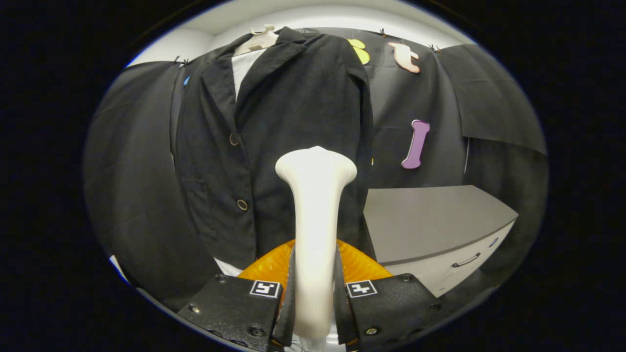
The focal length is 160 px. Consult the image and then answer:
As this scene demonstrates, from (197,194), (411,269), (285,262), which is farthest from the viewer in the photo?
(197,194)

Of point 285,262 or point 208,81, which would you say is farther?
point 208,81

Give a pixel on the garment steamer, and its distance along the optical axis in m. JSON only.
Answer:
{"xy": [315, 205], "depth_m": 0.123}

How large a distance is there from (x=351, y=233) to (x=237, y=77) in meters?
0.409

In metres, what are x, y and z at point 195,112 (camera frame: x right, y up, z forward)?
(-0.250, 0.166, 0.227)

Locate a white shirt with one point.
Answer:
[243,68]

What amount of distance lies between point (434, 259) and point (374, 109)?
0.716 meters

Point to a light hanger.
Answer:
(258,39)

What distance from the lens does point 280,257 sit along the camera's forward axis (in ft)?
0.342

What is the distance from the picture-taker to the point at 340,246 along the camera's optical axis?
0.403 ft

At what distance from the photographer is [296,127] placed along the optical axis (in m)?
0.237

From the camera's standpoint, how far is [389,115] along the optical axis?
655 millimetres

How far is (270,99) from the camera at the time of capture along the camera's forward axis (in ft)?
0.732

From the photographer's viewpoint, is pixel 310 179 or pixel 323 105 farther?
pixel 323 105

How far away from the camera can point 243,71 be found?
0.675 ft

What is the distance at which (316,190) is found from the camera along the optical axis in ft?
0.418

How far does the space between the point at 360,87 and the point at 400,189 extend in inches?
14.65

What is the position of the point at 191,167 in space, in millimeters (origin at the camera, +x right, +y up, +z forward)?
(-259, 34, 257)

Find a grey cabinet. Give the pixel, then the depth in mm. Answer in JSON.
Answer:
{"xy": [435, 220], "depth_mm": 290}

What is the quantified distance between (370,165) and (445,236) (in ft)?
0.783

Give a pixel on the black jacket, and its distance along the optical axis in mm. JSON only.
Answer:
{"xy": [274, 127], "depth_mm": 237}

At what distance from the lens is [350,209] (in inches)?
10.86
